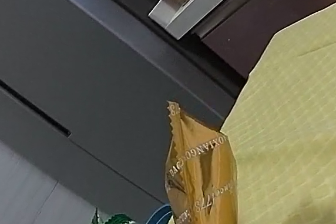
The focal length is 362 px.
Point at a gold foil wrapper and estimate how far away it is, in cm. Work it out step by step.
Pixel: (203, 186)
Opposite edges: (165, 186), (237, 183)
Size in pixels = √((237 − 165)² + (186 − 183)²) = 72 px
Physical size ≈ 2.8 cm
Distance from the camera = focal length × physical size / size in pixels = 362 × 2.8 / 72 = 14.1 cm
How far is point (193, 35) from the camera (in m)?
0.793
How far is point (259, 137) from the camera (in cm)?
31.7
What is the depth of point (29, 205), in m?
1.366
